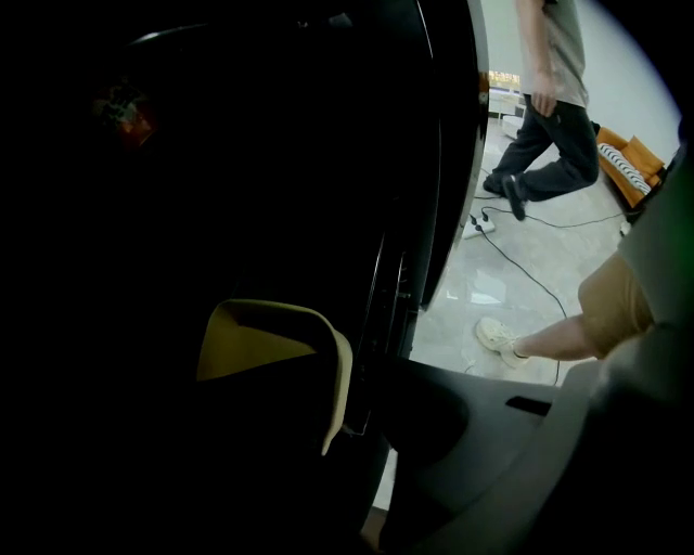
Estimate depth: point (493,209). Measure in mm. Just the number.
1165
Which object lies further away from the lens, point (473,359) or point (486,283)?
point (486,283)
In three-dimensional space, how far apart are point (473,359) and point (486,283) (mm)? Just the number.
514
